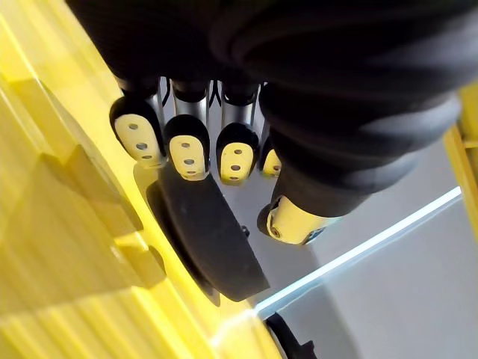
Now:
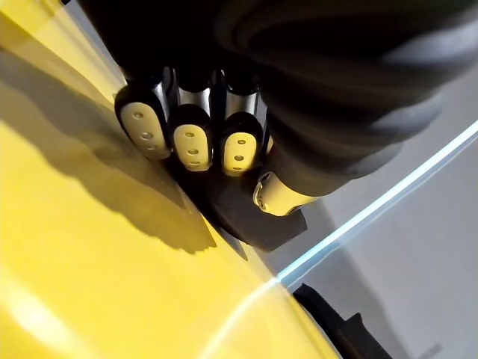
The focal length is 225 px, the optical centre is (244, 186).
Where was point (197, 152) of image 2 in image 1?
moved
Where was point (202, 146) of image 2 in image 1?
moved
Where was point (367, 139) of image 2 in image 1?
on the gripper
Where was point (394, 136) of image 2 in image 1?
on the gripper
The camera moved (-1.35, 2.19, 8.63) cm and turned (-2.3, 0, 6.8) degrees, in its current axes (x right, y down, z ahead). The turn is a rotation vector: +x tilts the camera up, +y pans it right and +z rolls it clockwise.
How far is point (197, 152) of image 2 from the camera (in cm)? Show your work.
Same point in image 1: it moved, so can't triangulate
Depth by eye: about 10.7 cm
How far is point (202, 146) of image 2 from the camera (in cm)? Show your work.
Same point in image 1: it moved, so can't triangulate
Depth by eye: about 10.3 cm
